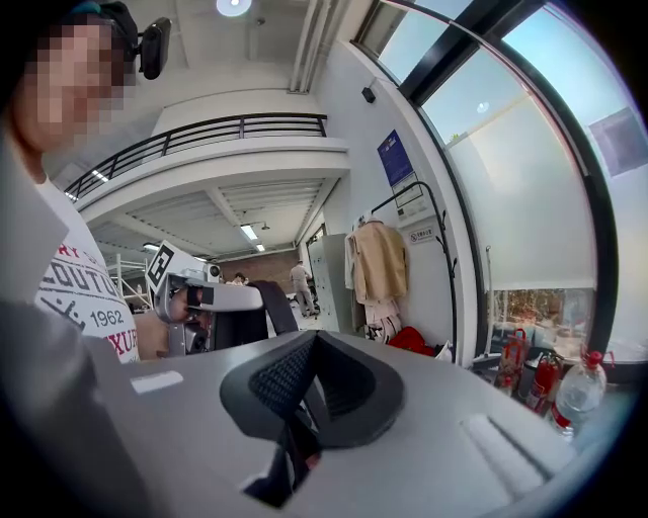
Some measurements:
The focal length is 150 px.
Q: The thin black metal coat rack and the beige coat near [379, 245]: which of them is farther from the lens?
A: the beige coat
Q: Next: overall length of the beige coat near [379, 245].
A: 72.1 centimeters
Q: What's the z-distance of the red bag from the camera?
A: 112.9 centimeters
